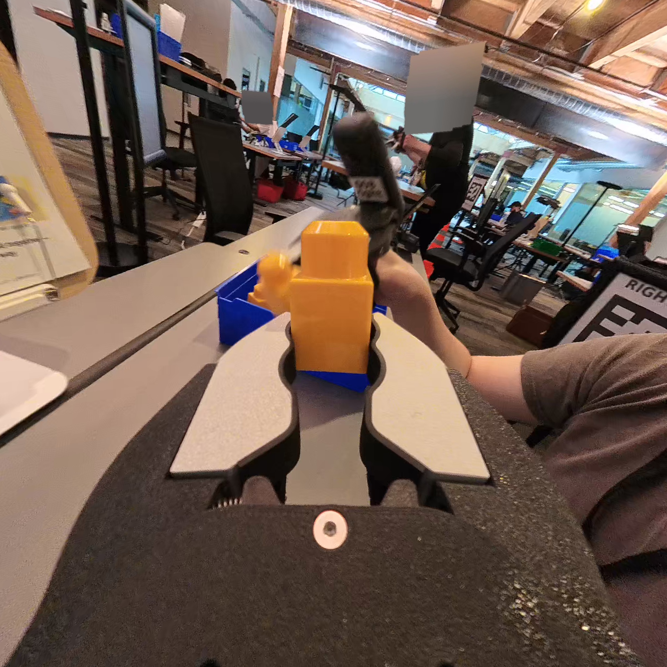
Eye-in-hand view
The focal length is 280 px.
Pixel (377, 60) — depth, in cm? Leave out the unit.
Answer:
487.2
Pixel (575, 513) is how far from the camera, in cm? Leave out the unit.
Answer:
30.5
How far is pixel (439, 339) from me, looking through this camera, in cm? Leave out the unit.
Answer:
41.2
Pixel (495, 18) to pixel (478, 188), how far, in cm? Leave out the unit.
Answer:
379.4
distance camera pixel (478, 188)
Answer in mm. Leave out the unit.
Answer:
2536
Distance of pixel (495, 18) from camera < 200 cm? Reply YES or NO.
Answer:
NO.
